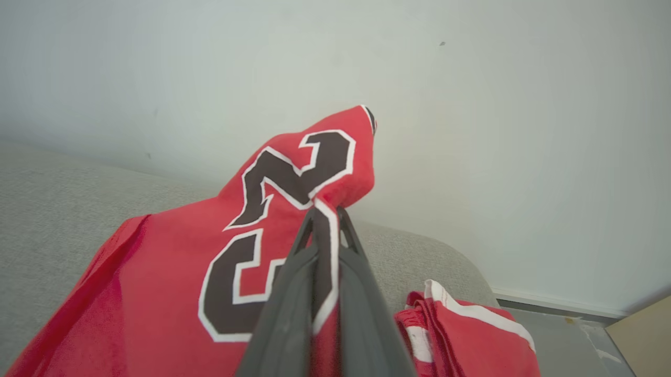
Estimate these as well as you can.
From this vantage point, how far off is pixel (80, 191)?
25.0 cm.
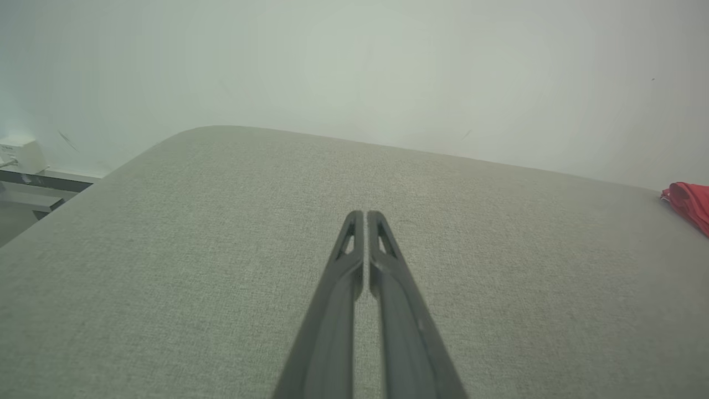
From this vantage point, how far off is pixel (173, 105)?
64.4 cm.
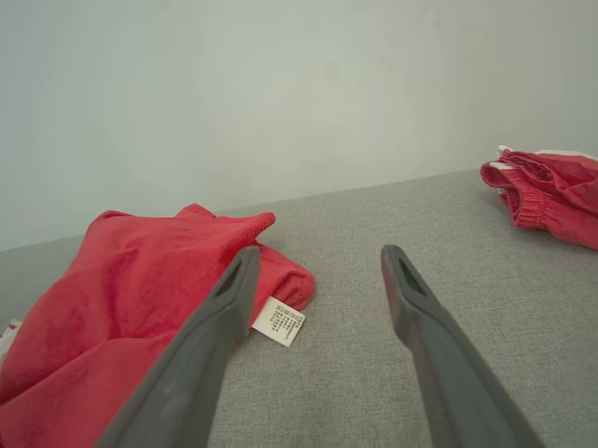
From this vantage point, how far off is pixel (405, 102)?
57.3 cm.
